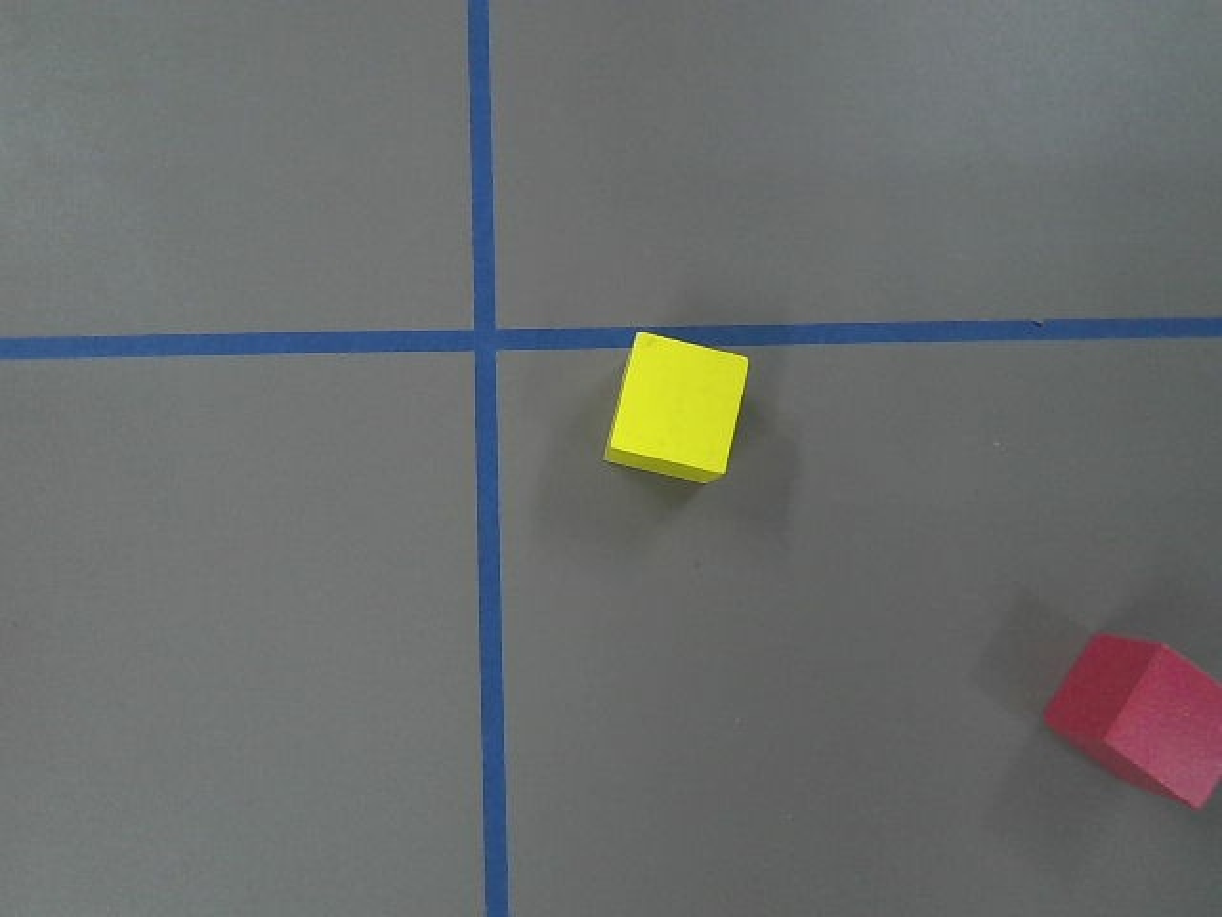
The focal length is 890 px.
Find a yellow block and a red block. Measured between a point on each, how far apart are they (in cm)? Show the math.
Yellow block: pixel (680, 392), depth: about 36.7 cm
Red block: pixel (1135, 705), depth: about 36.6 cm
Offset across the image: about 22.9 cm
Depth offset = 36.7 - 36.6 = 0.1 cm
Total distance = sqrt(offset across the image^2 + depth offset^2) = sqrt(22.9^2 + 0.1^2) = 22.9 cm
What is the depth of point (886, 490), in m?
0.420
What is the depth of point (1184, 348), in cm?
43.6
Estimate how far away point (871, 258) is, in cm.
42.9
